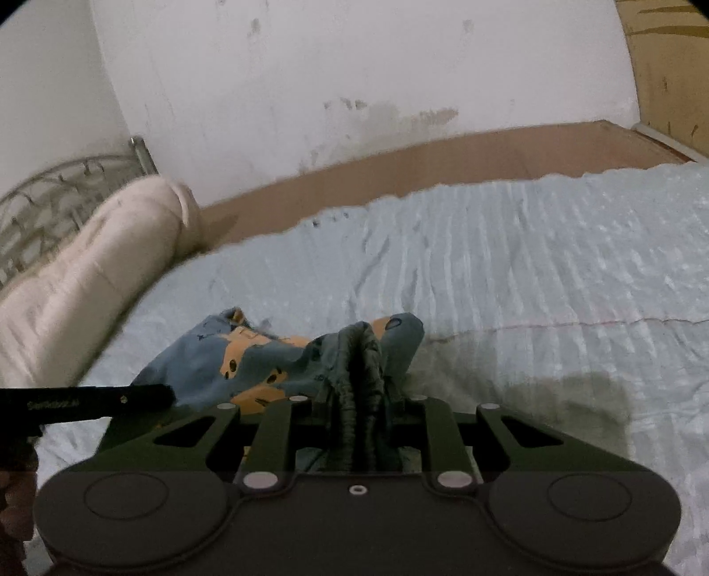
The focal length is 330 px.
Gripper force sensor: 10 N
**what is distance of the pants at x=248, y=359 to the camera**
21.1 centimeters

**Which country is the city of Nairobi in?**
Kenya

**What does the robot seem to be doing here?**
Handling or folding a piece of clothing

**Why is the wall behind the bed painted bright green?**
The wall isn't green; it's white, with some stained and worn patches.

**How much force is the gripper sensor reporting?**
10 N

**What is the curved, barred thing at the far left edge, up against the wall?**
A metal bed frame

